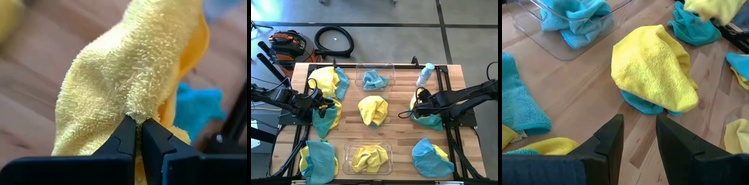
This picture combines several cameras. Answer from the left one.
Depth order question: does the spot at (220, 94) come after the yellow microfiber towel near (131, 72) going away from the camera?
yes
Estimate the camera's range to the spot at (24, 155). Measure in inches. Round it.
It's about 10 inches away.
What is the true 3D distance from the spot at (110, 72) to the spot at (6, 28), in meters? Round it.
They're about 0.21 meters apart.
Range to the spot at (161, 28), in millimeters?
105 millimeters or so.
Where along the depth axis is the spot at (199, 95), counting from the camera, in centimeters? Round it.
I'd say 26 centimeters.
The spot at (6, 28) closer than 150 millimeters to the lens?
no
